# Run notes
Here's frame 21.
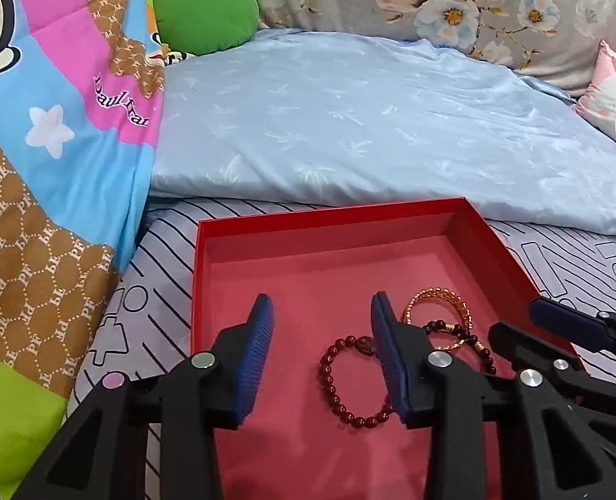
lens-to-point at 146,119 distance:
34 centimetres
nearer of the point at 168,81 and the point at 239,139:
the point at 239,139
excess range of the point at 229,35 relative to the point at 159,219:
37 centimetres
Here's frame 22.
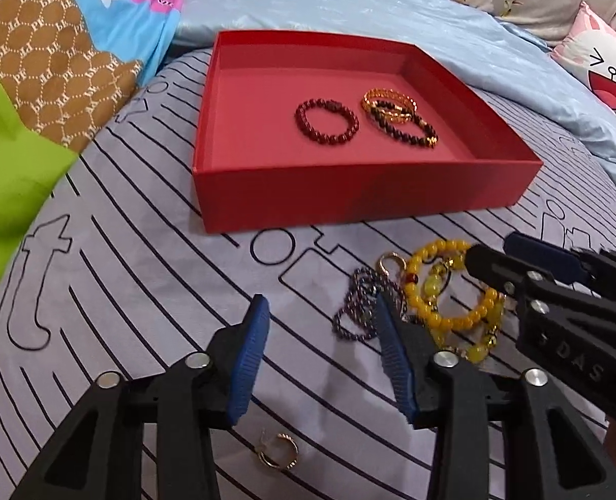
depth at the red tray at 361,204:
18 centimetres
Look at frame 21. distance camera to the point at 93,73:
29 centimetres
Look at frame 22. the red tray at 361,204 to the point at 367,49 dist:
25 centimetres
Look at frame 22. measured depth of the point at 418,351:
8 centimetres
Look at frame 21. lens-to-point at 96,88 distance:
30 centimetres
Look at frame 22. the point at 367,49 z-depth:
31 centimetres
